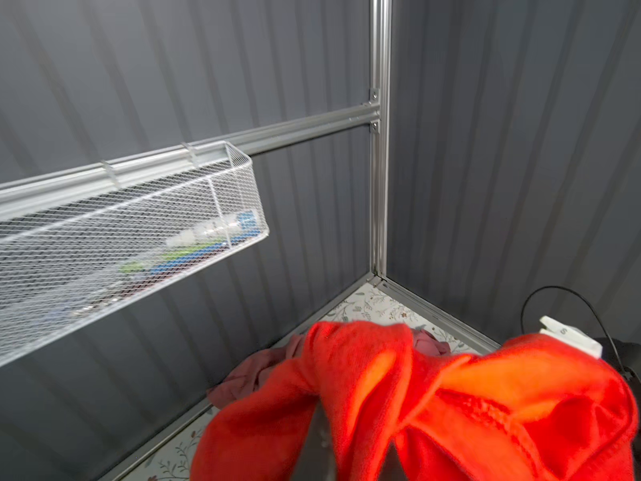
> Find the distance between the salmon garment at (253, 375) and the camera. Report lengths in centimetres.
59.2
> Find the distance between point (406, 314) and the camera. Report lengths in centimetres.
70.0
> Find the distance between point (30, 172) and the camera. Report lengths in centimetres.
34.0
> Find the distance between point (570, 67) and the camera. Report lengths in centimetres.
36.3
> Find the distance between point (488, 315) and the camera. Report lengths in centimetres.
63.5
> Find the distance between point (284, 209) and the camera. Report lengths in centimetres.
58.4
